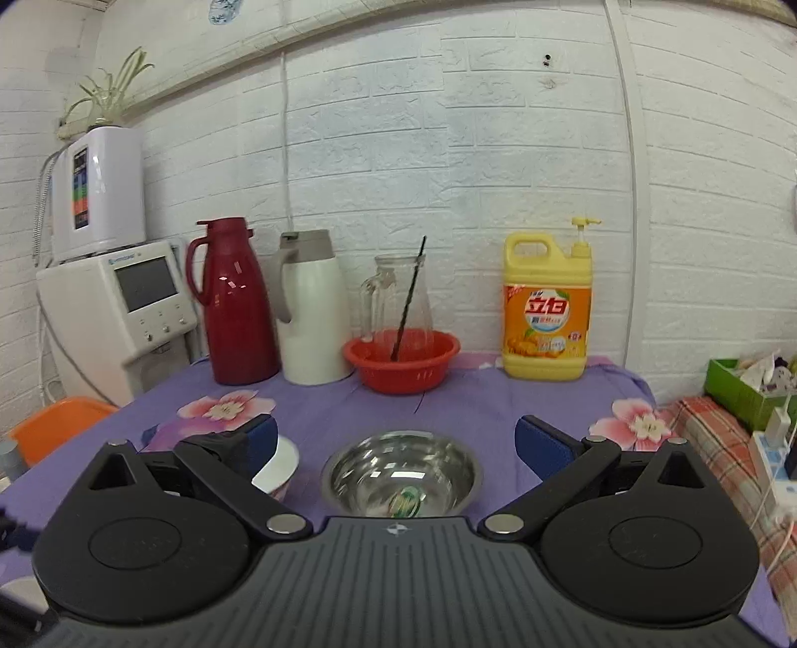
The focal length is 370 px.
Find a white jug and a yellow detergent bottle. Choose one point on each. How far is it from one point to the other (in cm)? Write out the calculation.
White jug: pixel (308, 300), depth: about 57.6 cm
Yellow detergent bottle: pixel (546, 289), depth: about 53.4 cm
Offset in the image plane: about 36.8 cm
Depth offset = 57.6 - 53.4 = 4.2 cm
Distance = sqrt(offset in the image plane^2 + depth offset^2) = sqrt(36.8^2 + 4.2^2) = 37.0 cm
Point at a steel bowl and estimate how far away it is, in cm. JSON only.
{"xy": [408, 473], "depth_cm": 35.4}
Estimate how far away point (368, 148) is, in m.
0.637
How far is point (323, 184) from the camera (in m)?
0.674
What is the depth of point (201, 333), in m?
0.827
